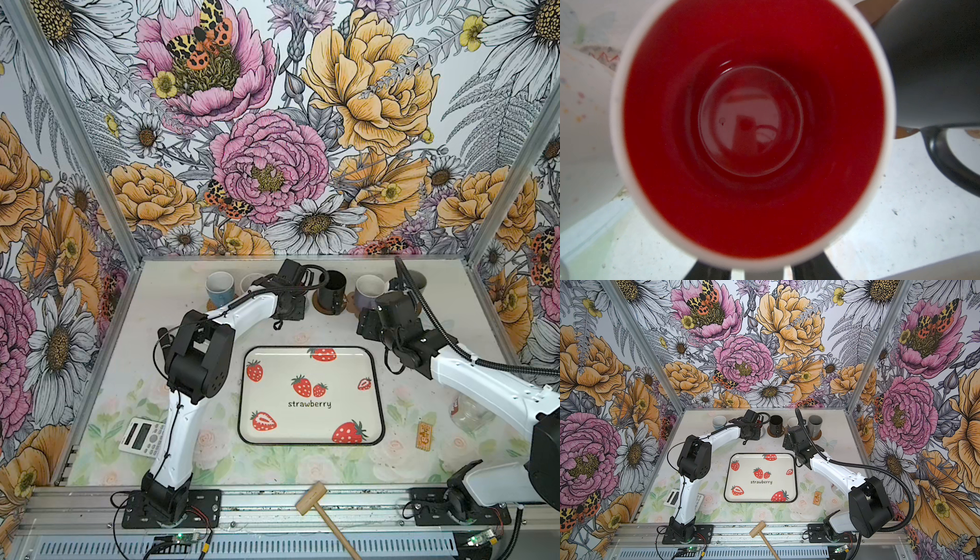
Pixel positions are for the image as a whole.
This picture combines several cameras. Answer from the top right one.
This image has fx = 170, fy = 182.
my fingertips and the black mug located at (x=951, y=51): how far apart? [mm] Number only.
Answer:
111
